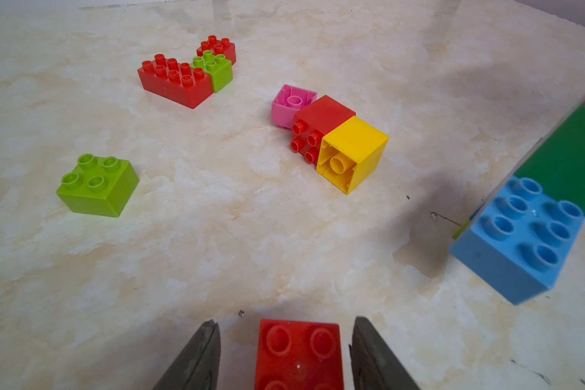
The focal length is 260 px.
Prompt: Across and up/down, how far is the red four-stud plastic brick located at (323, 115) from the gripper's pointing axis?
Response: The gripper should go 3.2 cm right and 4.4 cm up.

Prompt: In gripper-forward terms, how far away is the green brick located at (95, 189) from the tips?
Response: That'd be 7.7 cm.

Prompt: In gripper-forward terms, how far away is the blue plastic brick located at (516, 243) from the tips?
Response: That'd be 2.3 cm.

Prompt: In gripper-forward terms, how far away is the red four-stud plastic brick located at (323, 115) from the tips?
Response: That'd be 13.7 cm.

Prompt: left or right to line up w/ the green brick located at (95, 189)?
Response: Looks like left.

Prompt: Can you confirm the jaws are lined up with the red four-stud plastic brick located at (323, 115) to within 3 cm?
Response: Nope.

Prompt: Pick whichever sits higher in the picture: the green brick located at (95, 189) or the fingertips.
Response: In the picture, the green brick located at (95, 189) appears higher than the fingertips.

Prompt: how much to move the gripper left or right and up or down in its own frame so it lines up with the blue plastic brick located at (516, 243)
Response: The sideways and vertical offset from the gripper's axis to the blue plastic brick located at (516, 243) is 9.6 cm right and 2.1 cm up.

